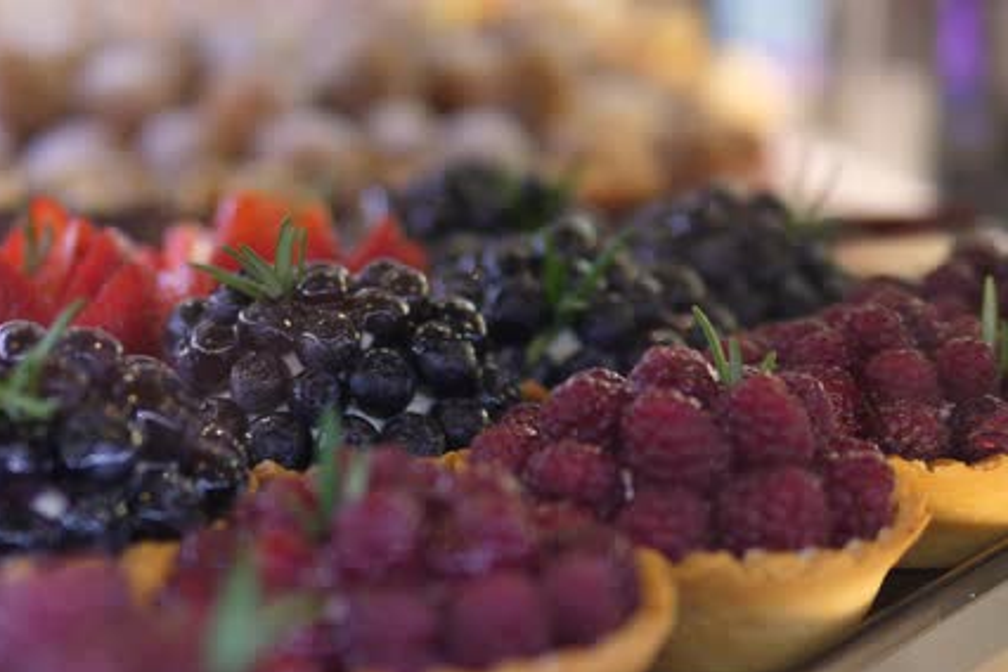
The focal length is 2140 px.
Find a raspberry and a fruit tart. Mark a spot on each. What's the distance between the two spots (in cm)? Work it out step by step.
Raspberry: at (673, 441), depth ≈ 42.2 cm
Fruit tart: at (720, 500), depth ≈ 43.1 cm
Gap in the image plane ≈ 1.6 cm
Depth gap = 43.1 - 42.2 = 0.9 cm
Distance = sqrt(gap in the image plane^2 + depth gap^2) = sqrt(1.6^2 + 0.9^2) = 1.8 cm
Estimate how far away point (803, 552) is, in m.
0.43
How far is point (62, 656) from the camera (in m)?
0.33
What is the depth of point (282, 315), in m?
0.47
